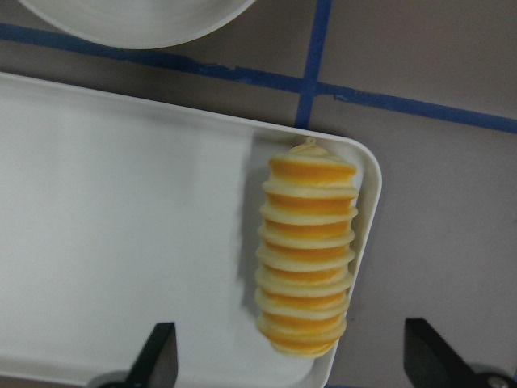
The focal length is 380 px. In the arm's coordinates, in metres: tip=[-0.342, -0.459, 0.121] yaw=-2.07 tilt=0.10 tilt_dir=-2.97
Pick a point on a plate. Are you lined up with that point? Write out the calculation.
Plate: pixel (117, 23)
Going straight down, the gripper lands at: (270, 257)
Error right in the image ≈ -0.089 m
Error up in the image ≈ 0.149 m
Image right, in the arm's axes = (cos(yaw), sin(yaw)) = (cos(-2.07), sin(-2.07)) = (-0.479, -0.878)
Image up, in the arm's axes = (-sin(yaw), cos(yaw)) = (0.878, -0.479)
Move = error right × image right + error up × image up = -0.089 × (-0.479, -0.878) + 0.149 × (0.878, -0.479) = (0.173, 0.007) m
New position = tip + move = (-0.342, -0.459) + (0.173, 0.007) = (-0.169, -0.452) m
Distance to move = √(0.173² + 0.007²) = 0.173 m
Lined up (within 0.02 m)? 0.173 ≥ 0.02, so no
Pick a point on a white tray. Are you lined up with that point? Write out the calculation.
White tray: pixel (132, 197)
Going straight down, the gripper lands at: (270, 257)
Error right in the image ≈ -0.094 m
Error up in the image ≈ 0.037 m
Image right, in the arm's axes = (cos(yaw), sin(yaw)) = (cos(-2.07), sin(-2.07)) = (-0.479, -0.878)
Image up, in the arm's axes = (-sin(yaw), cos(yaw)) = (0.878, -0.479)
Move = error right × image right + error up × image up = -0.094 × (-0.479, -0.878) + 0.037 × (0.878, -0.479) = (0.078, 0.065) m
New position = tip + move = (-0.342, -0.459) + (0.078, 0.065) = (-0.264, -0.394) m
Distance to move = √(0.078² + 0.065²) = 0.102 m
Lined up (within 0.02 m)? 0.102 ≥ 0.02, so no
